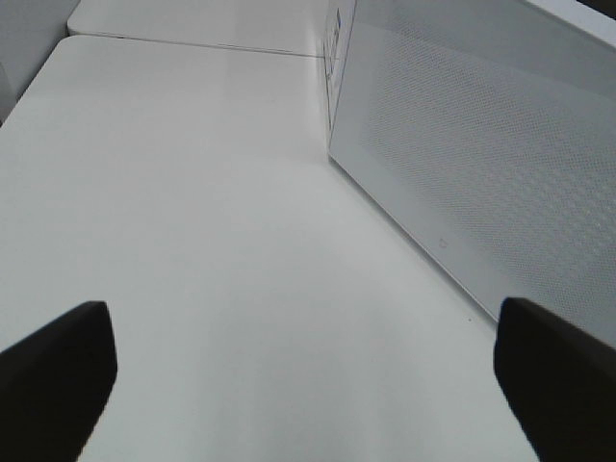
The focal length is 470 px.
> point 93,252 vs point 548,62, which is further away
Point 93,252 is the more distant one.
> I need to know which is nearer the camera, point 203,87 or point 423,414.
That's point 423,414.
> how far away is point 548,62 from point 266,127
I'd say 14.0 inches.
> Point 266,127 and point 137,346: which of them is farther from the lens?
Point 266,127 is deeper.
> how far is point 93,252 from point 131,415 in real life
approx 6.3 inches
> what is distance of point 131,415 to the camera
13.3 inches, roughly.
